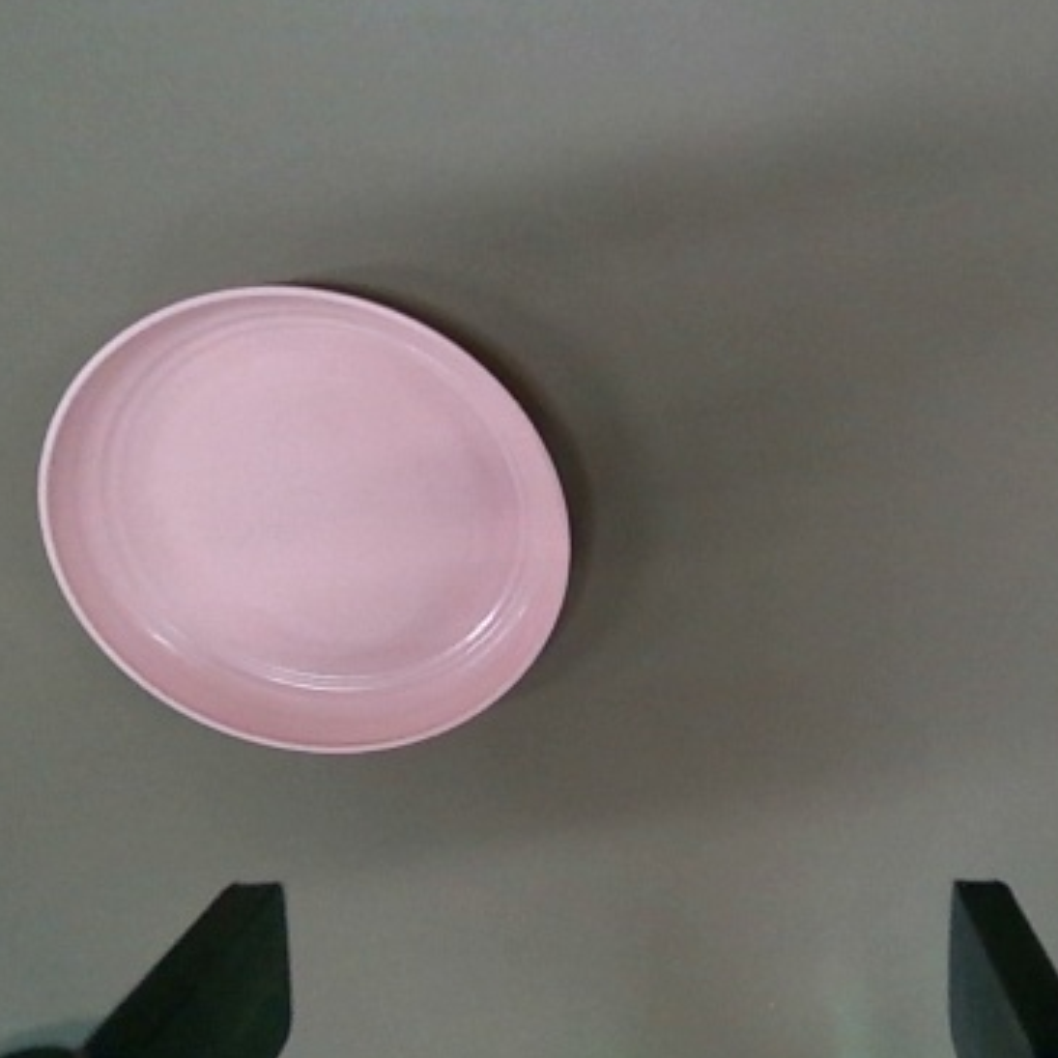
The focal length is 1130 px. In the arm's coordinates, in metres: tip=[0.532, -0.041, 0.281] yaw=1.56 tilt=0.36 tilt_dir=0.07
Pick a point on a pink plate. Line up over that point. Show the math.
Pink plate: at (308, 514)
Spot straight below the gripper: (636, 316)
Error right in the image ≈ -0.134 m
Error up in the image ≈ -0.075 m
Image right, in the arm's axes = (cos(yaw), sin(yaw)) = (cos(1.56), sin(1.56)) = (0.011, 1.000)
Image up, in the arm's axes = (-sin(yaw), cos(yaw)) = (-1.000, 0.011)
Move = error right × image right + error up × image up = -0.134 × (0.011, 1.000) + (-0.075) × (-1.000, 0.011) = (0.074, -0.135) m
Target = tip + move = (0.532, -0.041) + (0.074, -0.135) = (0.606, -0.176) m
Length of the move = √(0.074² + (-0.135)²) = 0.154 m
Lined up before the move (within 0.02 m)? 0.154 ≥ 0.02, so no
